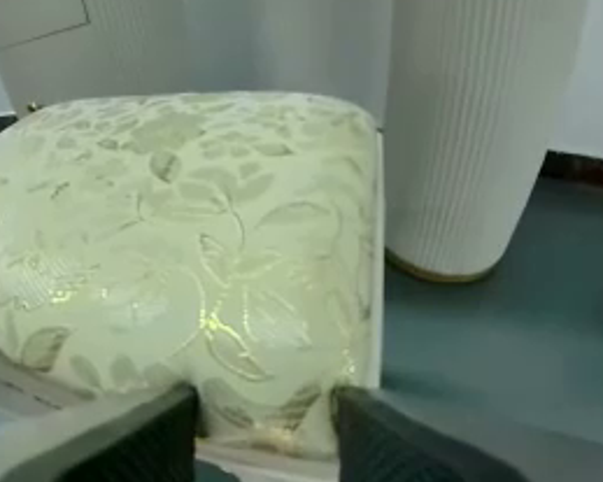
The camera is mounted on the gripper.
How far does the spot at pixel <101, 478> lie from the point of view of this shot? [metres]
From where the picture was taken, the spot at pixel <101, 478> is about 0.058 metres away.
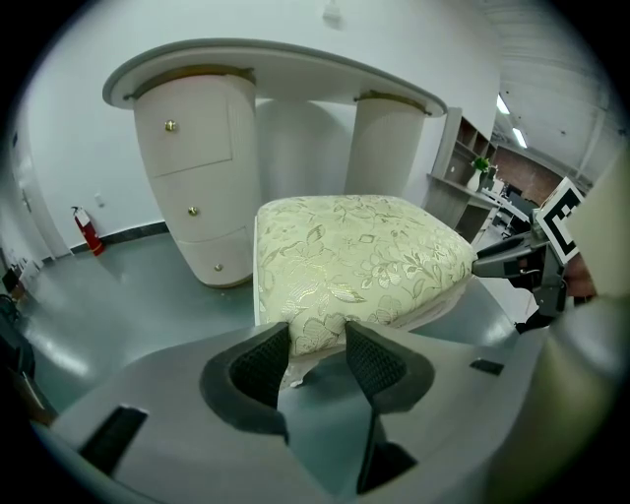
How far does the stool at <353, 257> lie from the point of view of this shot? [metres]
From where the picture was taken, the stool at <353, 257> is about 0.147 metres away.
